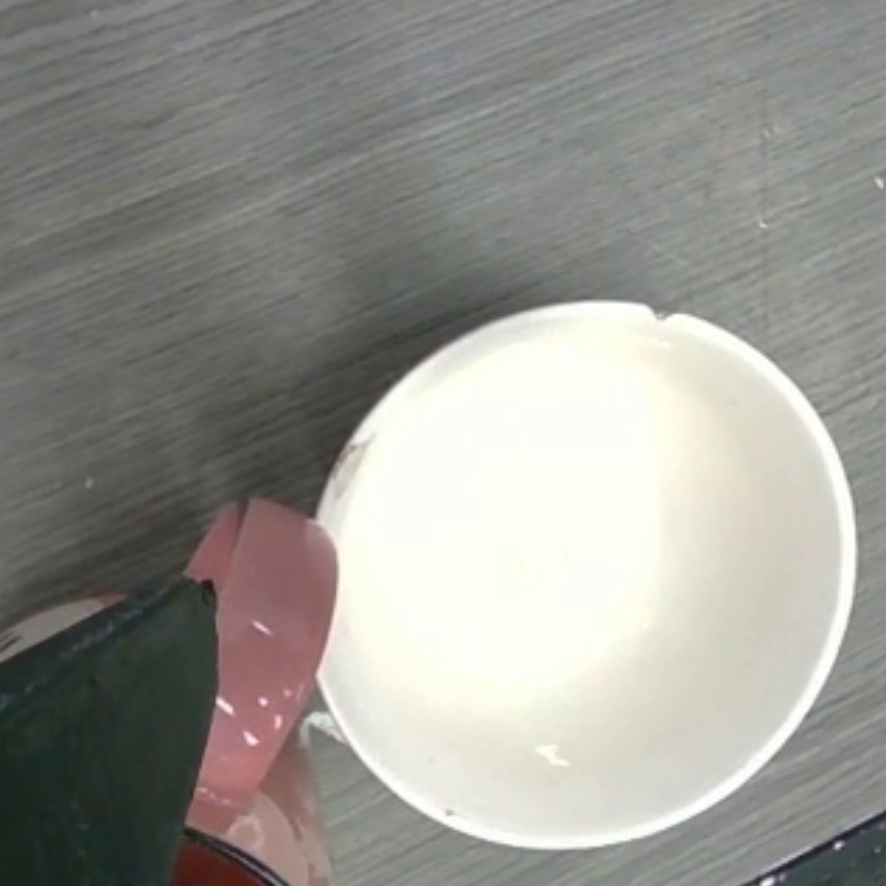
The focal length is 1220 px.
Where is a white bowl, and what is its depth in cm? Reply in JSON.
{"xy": [587, 508], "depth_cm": 30.3}
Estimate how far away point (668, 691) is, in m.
0.29
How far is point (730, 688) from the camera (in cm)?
27.6
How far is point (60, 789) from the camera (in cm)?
10.5
